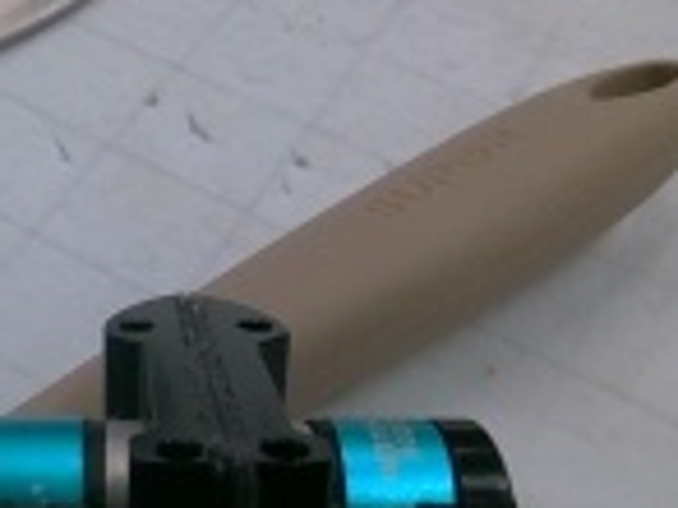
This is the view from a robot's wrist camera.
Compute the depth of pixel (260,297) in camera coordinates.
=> It's roughly 11.2 cm from the lens.
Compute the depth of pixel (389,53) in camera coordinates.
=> It's roughly 17.4 cm from the lens.
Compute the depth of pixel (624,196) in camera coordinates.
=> It's roughly 13.8 cm from the lens.
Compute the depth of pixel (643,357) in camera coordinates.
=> It's roughly 14.5 cm from the lens.
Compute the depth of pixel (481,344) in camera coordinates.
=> It's roughly 14.1 cm from the lens.
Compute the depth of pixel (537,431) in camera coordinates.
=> It's roughly 13.5 cm from the lens.
